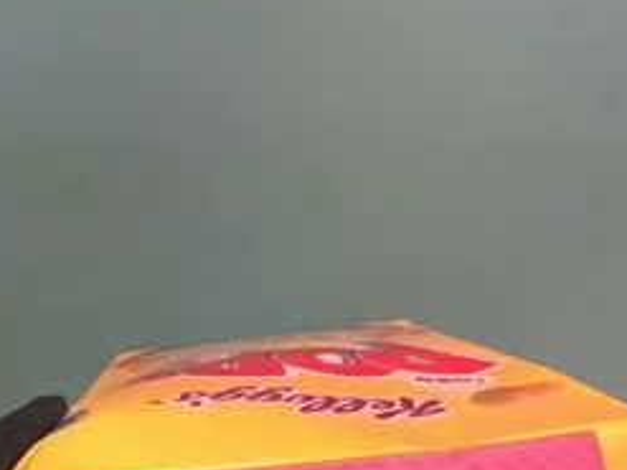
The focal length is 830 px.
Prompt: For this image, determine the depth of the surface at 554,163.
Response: The camera is 27.5 cm from the surface at 554,163.

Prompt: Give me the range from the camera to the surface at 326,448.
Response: Estimated at 8.4 cm.

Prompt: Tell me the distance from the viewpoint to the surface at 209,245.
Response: Approximately 26.2 cm.

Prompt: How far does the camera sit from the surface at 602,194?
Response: Depth: 27.8 cm.

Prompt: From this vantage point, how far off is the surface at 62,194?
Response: I'd estimate 25.6 cm.

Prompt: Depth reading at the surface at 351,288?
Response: 26.8 cm.

